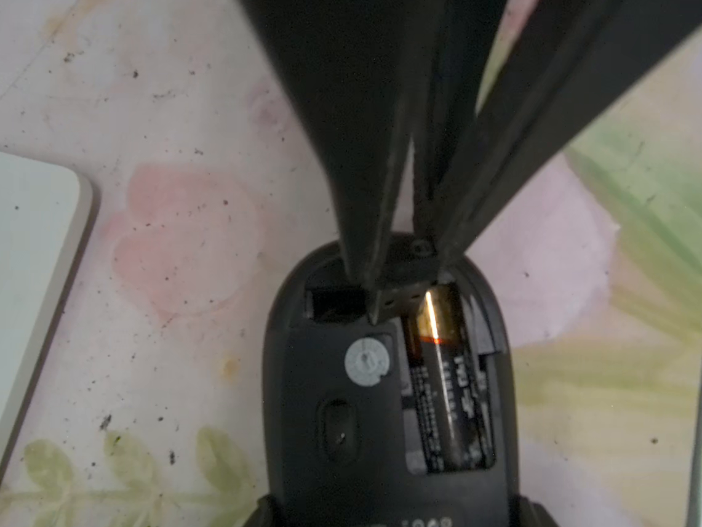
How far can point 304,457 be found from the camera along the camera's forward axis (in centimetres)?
9.0

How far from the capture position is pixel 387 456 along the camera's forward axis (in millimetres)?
87

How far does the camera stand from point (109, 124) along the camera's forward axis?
180 millimetres

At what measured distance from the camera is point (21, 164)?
6.80 inches

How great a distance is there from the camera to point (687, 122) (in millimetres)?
113

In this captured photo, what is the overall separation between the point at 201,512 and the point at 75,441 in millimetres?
54

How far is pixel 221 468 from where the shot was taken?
132mm

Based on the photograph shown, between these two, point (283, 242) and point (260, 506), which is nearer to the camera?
point (260, 506)

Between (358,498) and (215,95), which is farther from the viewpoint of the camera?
(215,95)

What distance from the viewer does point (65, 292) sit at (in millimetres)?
166

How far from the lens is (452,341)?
0.313 ft

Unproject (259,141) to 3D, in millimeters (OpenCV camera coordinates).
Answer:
(-31, -40, 156)

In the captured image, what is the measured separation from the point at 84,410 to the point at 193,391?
42 millimetres

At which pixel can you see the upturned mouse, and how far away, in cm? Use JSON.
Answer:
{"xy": [390, 447], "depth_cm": 8.8}

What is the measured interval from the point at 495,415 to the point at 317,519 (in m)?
0.04

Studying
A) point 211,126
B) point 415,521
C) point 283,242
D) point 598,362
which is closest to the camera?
point 415,521

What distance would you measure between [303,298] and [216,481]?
71mm

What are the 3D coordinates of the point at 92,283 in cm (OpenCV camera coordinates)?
(-9.3, 0.8, 16.4)
